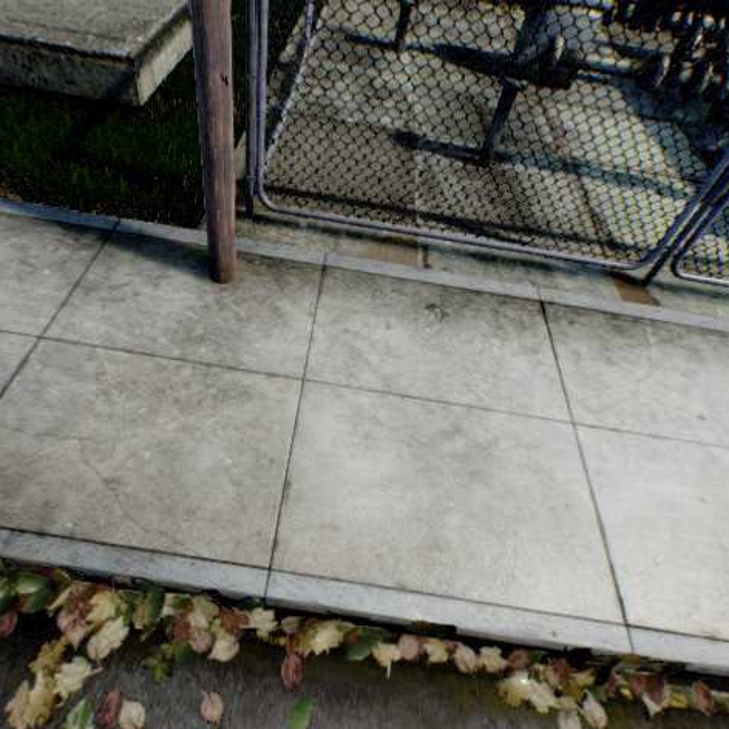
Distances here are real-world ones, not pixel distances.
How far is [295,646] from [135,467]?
134 centimetres

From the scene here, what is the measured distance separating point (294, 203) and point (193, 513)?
2.94 meters

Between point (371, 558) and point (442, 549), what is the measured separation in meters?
0.42

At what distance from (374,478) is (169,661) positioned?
1.47 m

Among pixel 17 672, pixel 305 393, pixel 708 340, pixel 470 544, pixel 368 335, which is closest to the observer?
pixel 17 672

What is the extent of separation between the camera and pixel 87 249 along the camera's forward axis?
3.94 metres

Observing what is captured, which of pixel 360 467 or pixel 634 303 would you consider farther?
pixel 634 303

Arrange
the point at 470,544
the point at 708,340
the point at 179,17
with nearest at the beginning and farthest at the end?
the point at 470,544 → the point at 708,340 → the point at 179,17

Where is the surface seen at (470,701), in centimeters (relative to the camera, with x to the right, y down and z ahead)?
(53, 172, 246)

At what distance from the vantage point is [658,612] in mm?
2786

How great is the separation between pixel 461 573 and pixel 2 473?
2.62m

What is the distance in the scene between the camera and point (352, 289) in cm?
419

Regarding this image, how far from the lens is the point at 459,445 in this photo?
10.8ft

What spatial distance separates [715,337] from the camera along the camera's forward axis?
182 inches

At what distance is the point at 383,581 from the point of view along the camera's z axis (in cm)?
259

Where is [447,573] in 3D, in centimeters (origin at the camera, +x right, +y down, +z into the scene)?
(44, 115, 269)

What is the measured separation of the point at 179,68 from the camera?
6.62 meters

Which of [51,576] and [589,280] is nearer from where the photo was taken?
[51,576]

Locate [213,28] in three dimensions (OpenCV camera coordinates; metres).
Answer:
(-0.82, -1.79, 2.71)

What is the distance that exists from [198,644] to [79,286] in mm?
2746

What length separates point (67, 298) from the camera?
3.53 metres

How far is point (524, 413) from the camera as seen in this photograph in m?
3.60

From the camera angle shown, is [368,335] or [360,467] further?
[368,335]
